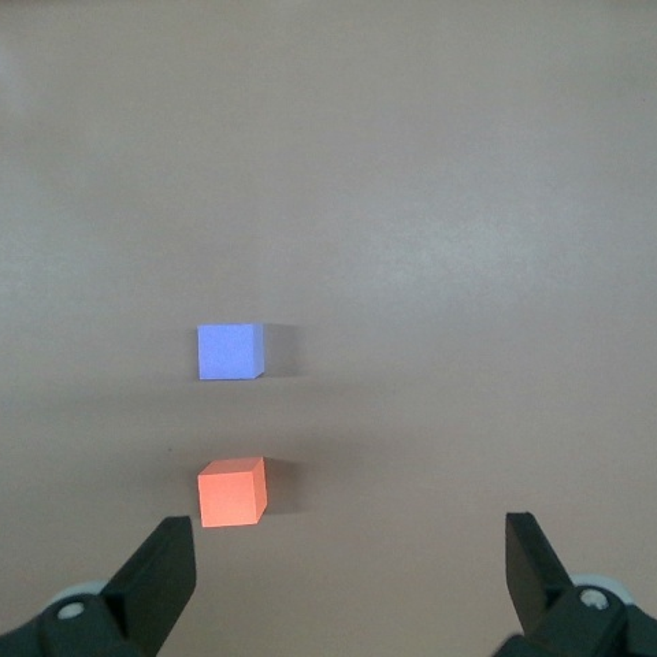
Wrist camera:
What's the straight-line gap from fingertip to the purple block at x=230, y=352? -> 44.5 cm in a straight line.
